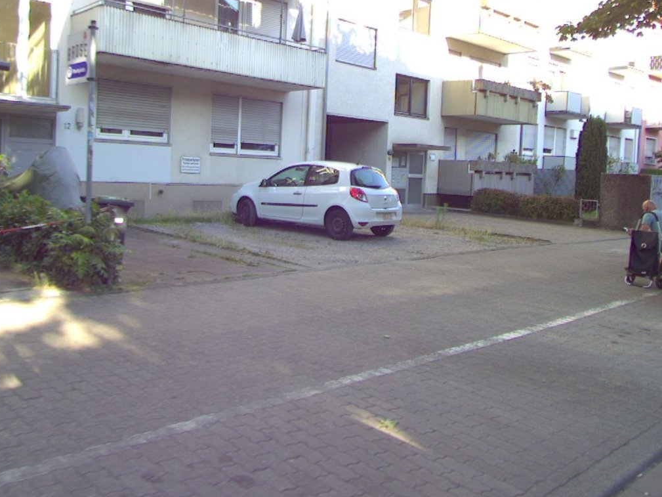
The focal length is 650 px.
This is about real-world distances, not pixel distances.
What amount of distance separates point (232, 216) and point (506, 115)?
562 inches

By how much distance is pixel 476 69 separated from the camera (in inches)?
1004

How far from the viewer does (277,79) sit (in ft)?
53.6

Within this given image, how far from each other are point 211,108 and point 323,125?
4163mm

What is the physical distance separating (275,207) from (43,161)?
548cm

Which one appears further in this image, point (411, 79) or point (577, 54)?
point (577, 54)

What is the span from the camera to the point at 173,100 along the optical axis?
15.4 meters

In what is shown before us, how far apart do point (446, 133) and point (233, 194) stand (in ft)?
39.3

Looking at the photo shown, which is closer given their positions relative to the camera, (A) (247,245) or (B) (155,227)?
(A) (247,245)

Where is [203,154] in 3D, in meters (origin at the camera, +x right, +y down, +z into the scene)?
(-3.27, -2.30, 16.26)

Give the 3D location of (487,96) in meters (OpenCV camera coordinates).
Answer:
(5.40, -5.13, 23.19)

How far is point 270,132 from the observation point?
17.9 meters

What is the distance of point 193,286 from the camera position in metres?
7.30

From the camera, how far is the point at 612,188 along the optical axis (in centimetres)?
1961

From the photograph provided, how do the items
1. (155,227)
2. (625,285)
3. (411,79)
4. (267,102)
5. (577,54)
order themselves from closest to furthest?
1. (625,285)
2. (155,227)
3. (267,102)
4. (411,79)
5. (577,54)

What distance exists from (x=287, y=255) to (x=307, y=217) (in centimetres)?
349

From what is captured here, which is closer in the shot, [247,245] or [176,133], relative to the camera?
[247,245]

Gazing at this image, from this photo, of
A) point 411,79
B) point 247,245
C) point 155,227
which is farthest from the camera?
point 411,79

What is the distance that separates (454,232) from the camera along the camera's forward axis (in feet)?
49.0

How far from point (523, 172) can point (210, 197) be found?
13958 mm

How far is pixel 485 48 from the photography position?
25.7 metres

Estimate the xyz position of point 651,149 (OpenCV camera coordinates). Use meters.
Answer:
(18.37, -5.62, 39.78)

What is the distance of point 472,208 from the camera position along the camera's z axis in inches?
892
